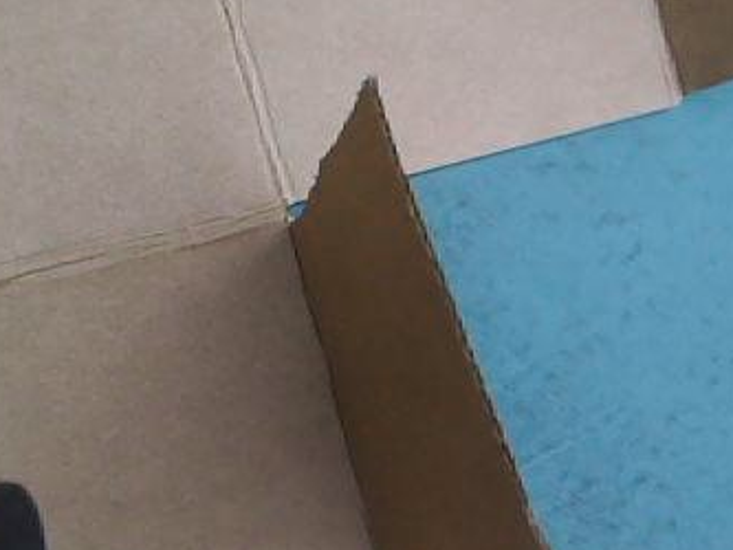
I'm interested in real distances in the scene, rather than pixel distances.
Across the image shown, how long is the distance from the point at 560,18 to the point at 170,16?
0.09 metres

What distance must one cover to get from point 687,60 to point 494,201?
0.198 ft

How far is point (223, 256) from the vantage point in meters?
0.26

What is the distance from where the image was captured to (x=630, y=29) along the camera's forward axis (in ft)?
0.88

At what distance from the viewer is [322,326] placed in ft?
0.82

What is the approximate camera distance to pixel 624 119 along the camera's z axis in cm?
26.9

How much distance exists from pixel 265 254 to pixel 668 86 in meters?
0.11

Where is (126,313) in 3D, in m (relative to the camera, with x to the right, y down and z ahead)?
(-0.055, 0.009, 0.252)

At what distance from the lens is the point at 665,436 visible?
0.27 m

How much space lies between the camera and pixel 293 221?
0.26 m

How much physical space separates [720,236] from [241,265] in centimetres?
12.0

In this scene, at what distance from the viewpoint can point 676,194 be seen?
0.885ft

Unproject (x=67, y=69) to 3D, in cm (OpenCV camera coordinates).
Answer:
(-6.7, -4.7, 25.1)

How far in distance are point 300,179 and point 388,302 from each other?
67mm

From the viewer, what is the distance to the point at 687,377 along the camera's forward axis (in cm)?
26.9

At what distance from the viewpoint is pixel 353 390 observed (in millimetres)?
239

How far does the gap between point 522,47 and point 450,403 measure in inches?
4.58

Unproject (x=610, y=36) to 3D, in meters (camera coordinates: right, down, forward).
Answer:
(0.061, -0.059, 0.269)
